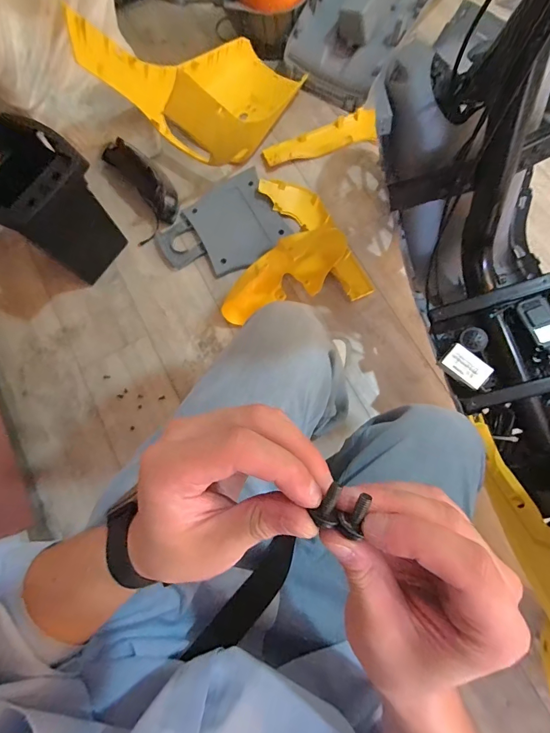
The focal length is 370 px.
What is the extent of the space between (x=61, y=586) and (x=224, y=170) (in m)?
1.10

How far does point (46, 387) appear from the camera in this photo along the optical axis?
943 millimetres

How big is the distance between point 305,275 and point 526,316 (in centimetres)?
50.7

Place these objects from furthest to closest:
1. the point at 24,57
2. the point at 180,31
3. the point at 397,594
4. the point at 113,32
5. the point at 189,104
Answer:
the point at 180,31 → the point at 113,32 → the point at 24,57 → the point at 189,104 → the point at 397,594

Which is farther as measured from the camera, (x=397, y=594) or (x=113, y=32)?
(x=113, y=32)

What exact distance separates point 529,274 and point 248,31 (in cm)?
109.6

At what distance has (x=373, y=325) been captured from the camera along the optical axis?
95.8 cm

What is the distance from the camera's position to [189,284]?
100.2 centimetres

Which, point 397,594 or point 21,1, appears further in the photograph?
point 21,1

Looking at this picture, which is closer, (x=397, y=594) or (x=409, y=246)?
(x=397, y=594)

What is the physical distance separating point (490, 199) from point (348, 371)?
0.48 meters

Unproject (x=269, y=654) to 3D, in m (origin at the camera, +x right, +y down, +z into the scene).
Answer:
(-0.006, 0.301, 0.385)

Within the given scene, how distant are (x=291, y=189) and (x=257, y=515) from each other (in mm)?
1038

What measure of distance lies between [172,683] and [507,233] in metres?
0.88

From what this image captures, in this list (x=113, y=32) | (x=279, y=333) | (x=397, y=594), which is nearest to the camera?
(x=397, y=594)

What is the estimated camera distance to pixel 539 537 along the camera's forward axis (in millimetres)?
500

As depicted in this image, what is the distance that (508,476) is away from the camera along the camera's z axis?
59.2cm

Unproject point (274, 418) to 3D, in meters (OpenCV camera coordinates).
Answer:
(0.000, 0.025, 0.180)

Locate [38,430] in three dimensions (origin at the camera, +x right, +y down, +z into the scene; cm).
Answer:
(-58.4, 15.7, 91.1)

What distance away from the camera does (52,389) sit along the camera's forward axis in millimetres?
942

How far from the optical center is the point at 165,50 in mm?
1226

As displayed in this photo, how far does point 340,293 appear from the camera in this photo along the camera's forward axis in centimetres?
96.5

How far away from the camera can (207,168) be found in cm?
113.6
